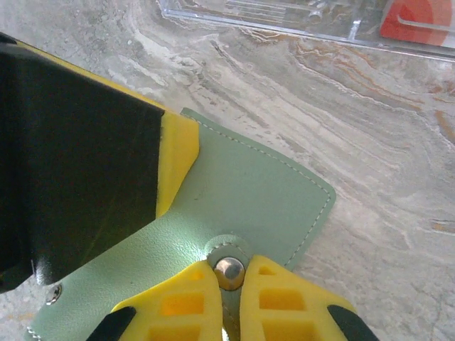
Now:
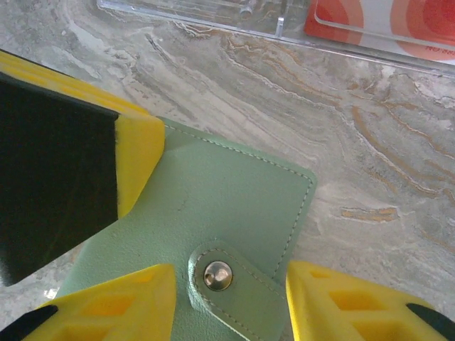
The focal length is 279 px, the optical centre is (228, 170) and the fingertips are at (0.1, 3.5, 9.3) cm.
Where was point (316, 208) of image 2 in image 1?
[401, 220]
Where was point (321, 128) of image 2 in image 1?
[403, 135]
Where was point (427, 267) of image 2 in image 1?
out of view
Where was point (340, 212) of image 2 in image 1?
[430, 224]
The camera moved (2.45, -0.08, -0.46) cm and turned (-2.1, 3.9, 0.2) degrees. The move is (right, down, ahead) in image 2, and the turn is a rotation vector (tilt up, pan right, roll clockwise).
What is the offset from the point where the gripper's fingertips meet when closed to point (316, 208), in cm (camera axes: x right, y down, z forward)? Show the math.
Same point in image 1: (401, 220)
Lens distortion: small
Corrected for the turn = (401, 220) rotated by (2.1, -3.9, -0.2) degrees = (375, 207)
Shift in x = 375 - 316 = 59 px
Pixels from centre = 375 - 228 = 147 px
Depth = (focal length * move right - pixels from centre * move ahead) / shift = (279 * 2.45 - 147 * (-0.46)) / 59 = (683.55 - (-67.62)) / 59 = 751.17 / 59 = 12.7 cm
Right of the camera = (x - centre x) * depth / focal length = (316 - 228) * 12.7 / 279 = 4.0 cm
Down from the camera = (y - centre y) * depth / focal length = (208 - 170) * 12.7 / 279 = 1.7 cm
Offset = (right, down, depth) - fingertips = (4.0, 1.7, 12.7) - (0.1, 3.5, 9.3) = (3.9, -1.8, 3.4) cm
If I closed now, would that point be between the fingertips? no
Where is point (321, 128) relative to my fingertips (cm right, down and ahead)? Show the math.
Same point in image 1: (403, 135)
Lens distortion: small
Corrected for the turn = (403, 135) rotated by (2.1, -3.9, -0.2) degrees = (378, 126)
Shift in x = 378 - 321 = 57 px
Pixels from centre = 378 - 228 = 150 px
Depth = (focal length * move right - pixels from centre * move ahead) / shift = (279 * 2.45 - 150 * (-0.46)) / 57 = (683.55 - (-69)) / 57 = 752.55 / 57 = 13.2 cm
Right of the camera = (x - centre x) * depth / focal length = (321 - 228) * 13.2 / 279 = 4.4 cm
Down from the camera = (y - centre y) * depth / focal length = (128 - 170) * 13.2 / 279 = -2.0 cm
Offset = (right, down, depth) - fingertips = (4.4, -2.0, 13.2) - (0.1, 3.5, 9.3) = (4.3, -5.5, 3.9) cm
If I closed now, would that point be between the fingertips? no
